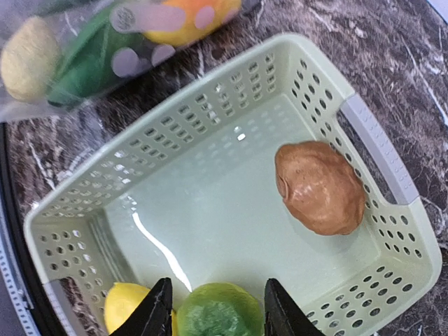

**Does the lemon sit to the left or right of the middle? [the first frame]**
left

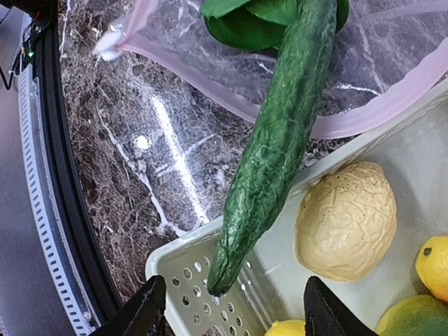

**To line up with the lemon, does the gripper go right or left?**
right

